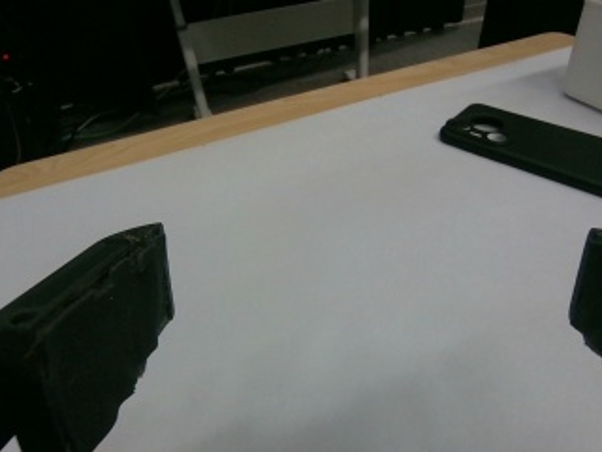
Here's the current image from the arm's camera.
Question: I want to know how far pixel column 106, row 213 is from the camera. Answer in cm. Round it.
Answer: About 32 cm.

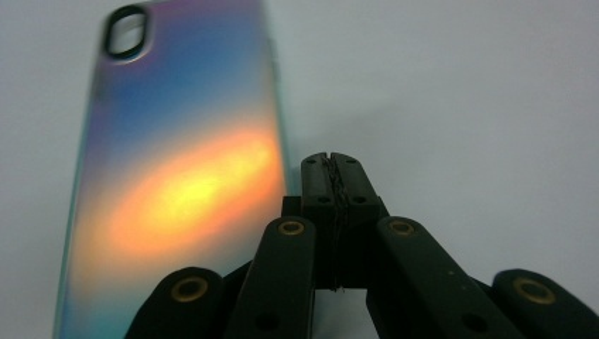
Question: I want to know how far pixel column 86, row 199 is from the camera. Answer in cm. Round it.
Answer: About 10 cm.

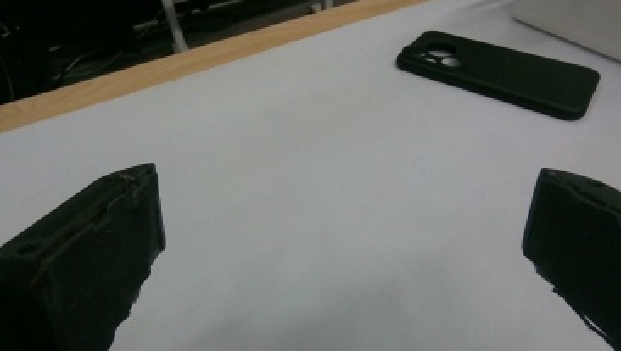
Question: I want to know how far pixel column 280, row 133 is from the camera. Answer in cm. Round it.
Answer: About 30 cm.

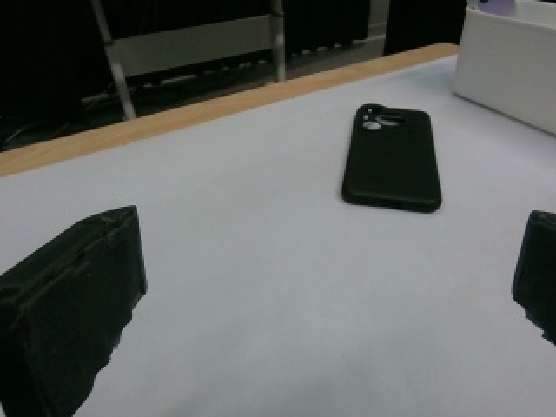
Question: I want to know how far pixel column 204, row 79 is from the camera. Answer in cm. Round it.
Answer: About 214 cm.

